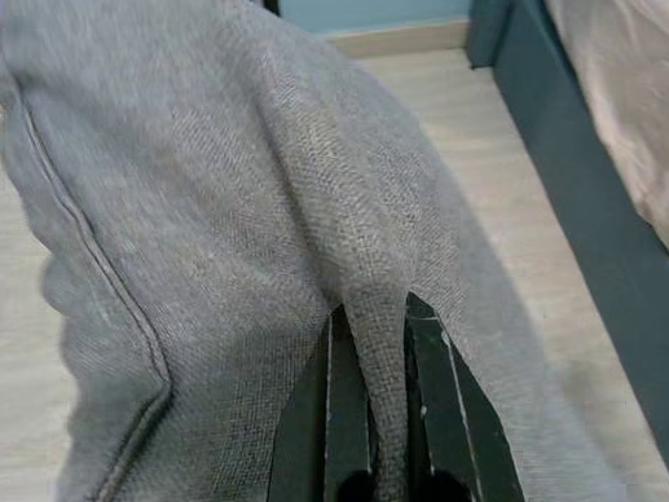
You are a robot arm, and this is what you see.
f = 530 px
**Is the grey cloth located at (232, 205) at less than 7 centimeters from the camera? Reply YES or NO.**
NO

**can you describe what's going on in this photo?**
a dark gripper is pinching a big piece of grey woven fabric with a raised seam along one side. behind it there's a pale floor and a blue wall, with a dark teal piece of furniture on the right that has something pale pink and crumpled on it.

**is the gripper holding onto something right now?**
yes, it is

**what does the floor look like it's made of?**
it looks like pale wood or wood-effect flooring.

